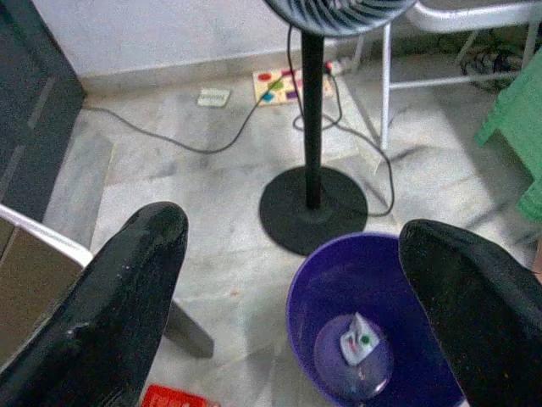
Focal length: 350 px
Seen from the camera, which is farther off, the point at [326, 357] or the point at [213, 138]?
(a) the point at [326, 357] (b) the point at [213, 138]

b

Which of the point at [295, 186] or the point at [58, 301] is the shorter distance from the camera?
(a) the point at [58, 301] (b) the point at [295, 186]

a

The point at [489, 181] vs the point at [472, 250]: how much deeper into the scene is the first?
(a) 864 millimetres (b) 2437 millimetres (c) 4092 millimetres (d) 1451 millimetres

a

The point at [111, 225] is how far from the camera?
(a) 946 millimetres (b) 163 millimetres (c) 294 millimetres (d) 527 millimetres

a

